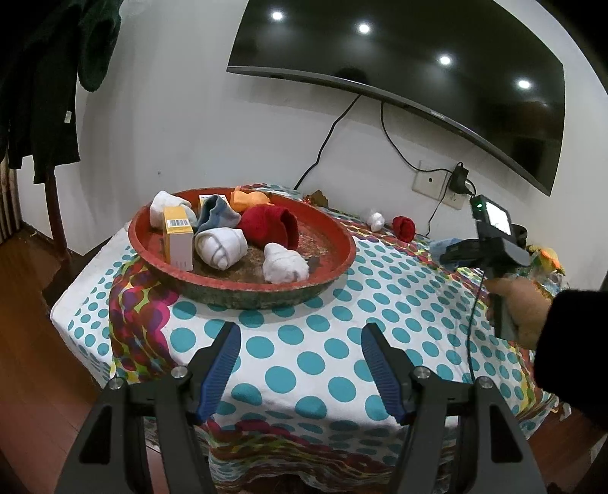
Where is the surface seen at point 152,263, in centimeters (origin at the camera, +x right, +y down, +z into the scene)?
(-14.0, 0.2, 19.2)

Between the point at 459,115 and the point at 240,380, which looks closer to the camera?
the point at 240,380

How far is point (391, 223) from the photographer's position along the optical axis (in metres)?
0.61

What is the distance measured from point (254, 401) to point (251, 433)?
0.09 m

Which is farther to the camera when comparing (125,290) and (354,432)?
(125,290)

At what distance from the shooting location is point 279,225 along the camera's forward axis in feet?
1.01

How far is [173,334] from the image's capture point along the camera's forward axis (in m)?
0.18

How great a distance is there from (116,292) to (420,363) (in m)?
0.34

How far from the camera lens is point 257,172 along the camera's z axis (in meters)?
0.60

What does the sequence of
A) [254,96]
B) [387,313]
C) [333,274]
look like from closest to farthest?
1. [333,274]
2. [387,313]
3. [254,96]

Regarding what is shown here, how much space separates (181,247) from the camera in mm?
235

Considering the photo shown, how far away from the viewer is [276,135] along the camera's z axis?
543 millimetres

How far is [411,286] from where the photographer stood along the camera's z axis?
13.78 inches

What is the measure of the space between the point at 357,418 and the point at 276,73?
59.3 cm

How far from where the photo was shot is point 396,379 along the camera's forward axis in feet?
0.24

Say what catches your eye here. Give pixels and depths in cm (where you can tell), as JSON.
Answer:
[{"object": "red sock roll", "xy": [268, 226], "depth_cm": 31.8}, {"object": "round red tray", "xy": [334, 232], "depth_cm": 39.5}, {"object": "yellow box", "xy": [178, 238], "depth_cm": 22.8}, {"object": "TV", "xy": [418, 68]}]

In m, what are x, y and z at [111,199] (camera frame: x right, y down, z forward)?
(-0.771, -0.256, 0.699)

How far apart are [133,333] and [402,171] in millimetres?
644
